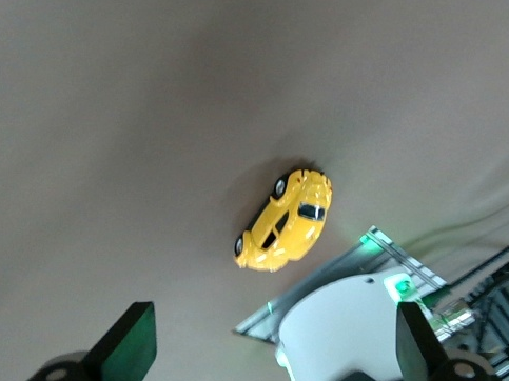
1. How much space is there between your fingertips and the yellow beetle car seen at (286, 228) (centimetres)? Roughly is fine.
15 centimetres.
